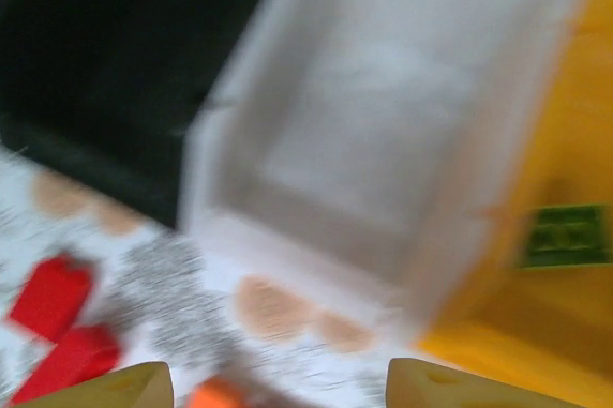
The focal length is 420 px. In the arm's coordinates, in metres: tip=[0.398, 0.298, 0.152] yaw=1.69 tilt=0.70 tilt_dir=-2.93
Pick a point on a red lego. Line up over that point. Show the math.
Red lego: pixel (49, 303)
Where the gripper would land: (297, 351)
Offset right in the image ~ -0.133 m
Offset up in the image ~ 0.026 m
Image right, in the arm's axes = (cos(yaw), sin(yaw)) = (cos(1.69), sin(1.69)) = (-0.119, 0.993)
Image up, in the arm's axes = (-sin(yaw), cos(yaw)) = (-0.993, -0.119)
Move = offset right * image right + offset up * image up = -0.133 * (-0.119, 0.993) + 0.026 * (-0.993, -0.119) = (-0.010, -0.135) m
Target = tip + move = (0.398, 0.298) + (-0.010, -0.135) = (0.388, 0.163) m
Length of the move = sqrt((-0.010)**2 + (-0.135)**2) = 0.135 m
Lined up before the move (within 0.02 m)? 0.135 >= 0.02, so no
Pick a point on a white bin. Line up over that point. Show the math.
White bin: pixel (375, 96)
Where the gripper would land: (297, 351)
Offset right in the image ~ 0.051 m
Offset up in the image ~ 0.146 m
Image right, in the arm's axes = (cos(yaw), sin(yaw)) = (cos(1.69), sin(1.69)) = (-0.119, 0.993)
Image up, in the arm's axes = (-sin(yaw), cos(yaw)) = (-0.993, -0.119)
Move = offset right * image right + offset up * image up = 0.051 * (-0.119, 0.993) + 0.146 * (-0.993, -0.119) = (-0.151, 0.033) m
Target = tip + move = (0.398, 0.298) + (-0.151, 0.033) = (0.247, 0.331) m
Length of the move = sqrt((-0.151)**2 + 0.033**2) = 0.155 m
Lined up before the move (within 0.02 m)? 0.155 >= 0.02, so no
